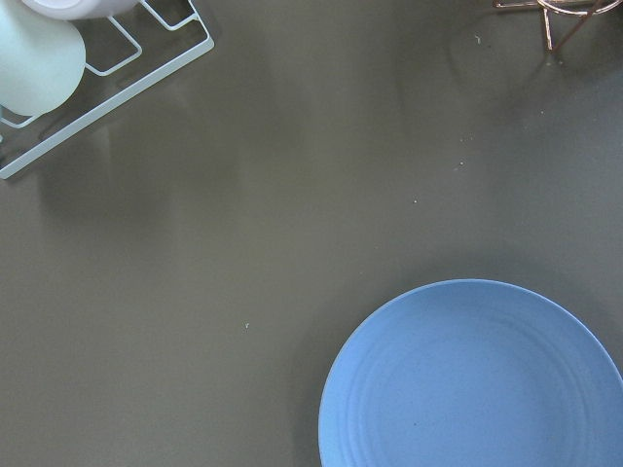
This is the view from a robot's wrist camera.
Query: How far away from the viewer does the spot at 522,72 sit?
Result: 37.3 cm
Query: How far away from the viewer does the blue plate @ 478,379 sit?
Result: 35.3 cm
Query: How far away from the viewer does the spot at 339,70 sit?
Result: 38.6 cm
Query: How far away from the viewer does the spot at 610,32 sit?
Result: 36.9 cm
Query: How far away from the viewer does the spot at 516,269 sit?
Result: 36.1 cm
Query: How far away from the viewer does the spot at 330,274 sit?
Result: 37.2 cm
